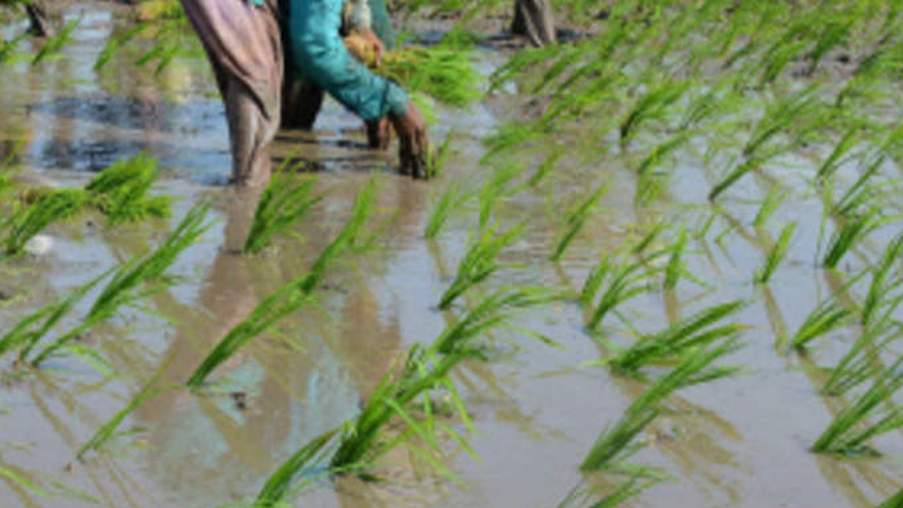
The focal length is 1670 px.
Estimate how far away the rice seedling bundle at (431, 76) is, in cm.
564.5
